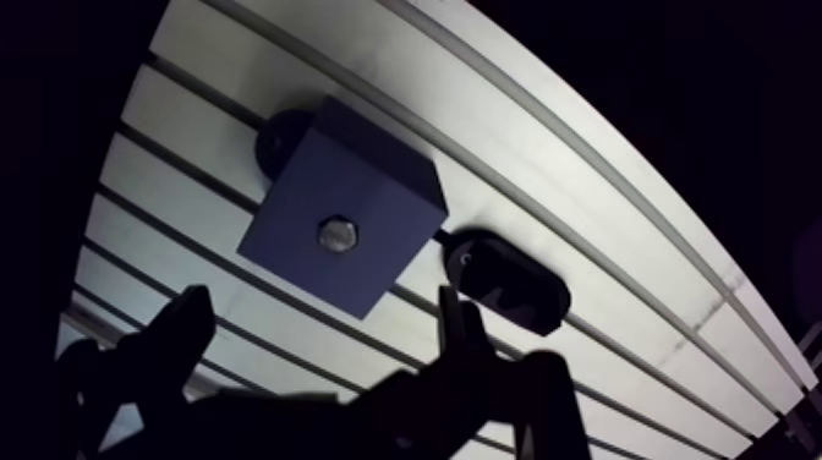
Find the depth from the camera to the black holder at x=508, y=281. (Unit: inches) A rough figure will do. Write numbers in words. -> Eleven inches
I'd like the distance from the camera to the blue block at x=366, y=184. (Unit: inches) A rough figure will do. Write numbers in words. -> Eight inches
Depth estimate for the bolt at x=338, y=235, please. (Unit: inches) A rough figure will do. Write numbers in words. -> Nine inches
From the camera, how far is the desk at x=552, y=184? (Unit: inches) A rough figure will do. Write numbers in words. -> Eleven inches
